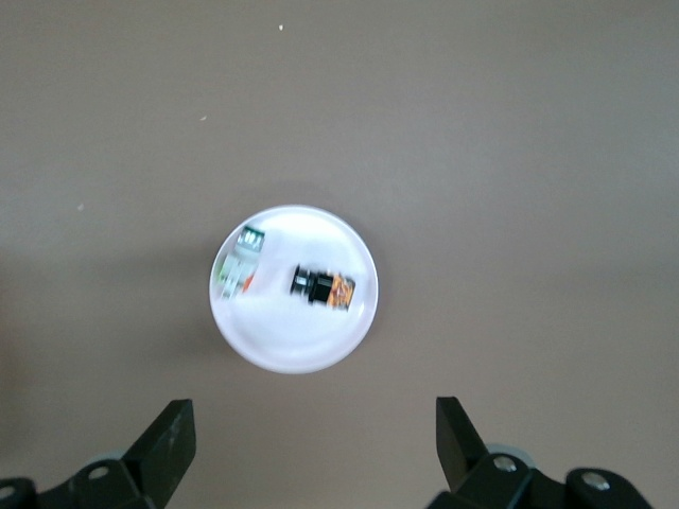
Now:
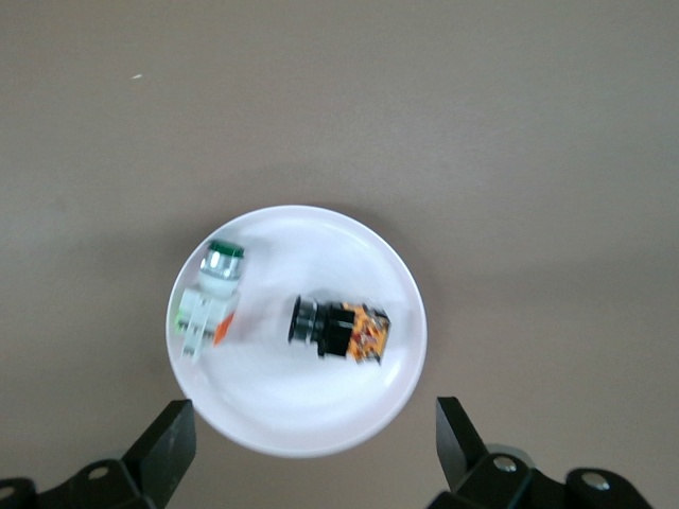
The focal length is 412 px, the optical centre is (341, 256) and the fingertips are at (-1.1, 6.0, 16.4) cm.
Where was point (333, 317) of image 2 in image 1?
[319, 279]
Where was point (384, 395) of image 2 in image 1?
[350, 332]
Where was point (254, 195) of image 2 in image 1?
[272, 199]
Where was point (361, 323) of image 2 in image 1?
[337, 284]
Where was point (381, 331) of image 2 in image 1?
[349, 289]
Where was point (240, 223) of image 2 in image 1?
[263, 216]
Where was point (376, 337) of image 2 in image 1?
[346, 293]
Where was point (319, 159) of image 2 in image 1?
[316, 179]
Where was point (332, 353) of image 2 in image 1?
[318, 300]
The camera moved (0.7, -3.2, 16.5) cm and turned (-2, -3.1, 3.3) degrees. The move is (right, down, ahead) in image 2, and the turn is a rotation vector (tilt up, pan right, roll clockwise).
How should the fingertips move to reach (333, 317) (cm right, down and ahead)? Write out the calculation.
Same point in image 1: (319, 279)
Lens distortion: small
With the camera's turn undone = (319, 279) rotated by (2, 3.1, -3.3) degrees = (342, 265)
Shift in y = 265 − 317 = -52 px
Pixels from centre = 265 − 256 = 9 px
Depth = (focal length × move down − pixels from centre × move ahead) ÷ shift = (412 × (-3.2) − 9 × 16.5) ÷ (-52) = (-1318.4 − 148.5) ÷ (-52) = -1466.9 ÷ (-52) = 28.2 cm
Right of the camera = (x − centre x) × depth ÷ focal length = (333 − 341) × 28.2 ÷ 412 = -0.5 cm
Down from the camera = (y − centre y) × depth ÷ focal length = (317 − 256) × 28.2 ÷ 412 = 4.2 cm
From the fingertips = (right, down, depth) − fingertips = (-0.5, 4.2, 28.2) − (-1.1, 6.0, 16.4) = (0.6, -1.8, 11.8) cm
Is that point where the fingertips would close? no
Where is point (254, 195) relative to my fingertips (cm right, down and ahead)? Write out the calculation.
Same point in image 1: (272, 199)
Lens distortion: small
With the camera's turn undone = (272, 199) rotated by (2, 3.1, -3.3) degrees = (291, 188)
Shift in x = 291 − 254 = 37 px
Pixels from centre = 291 − 341 = -50 px
Depth = (focal length × move right − pixels from centre × move ahead) ÷ shift = (412 × 0.7 − (-50) × 16.5) ÷ 37 = (288.4 − (-825)) ÷ 37 = 1113.4 ÷ 37 = 30.1 cm
Right of the camera = (x − centre x) × depth ÷ focal length = (254 − 341) × 30.1 ÷ 412 = -6.4 cm
Down from the camera = (y − centre y) × depth ÷ focal length = (195 − 256) × 30.1 ÷ 412 = -4.5 cm
From the fingertips = (right, down, depth) − fingertips = (-6.4, -4.5, 30.1) − (-1.1, 6.0, 16.4) = (-5.3, -10.5, 13.7) cm
Is that point where the fingertips would close? no
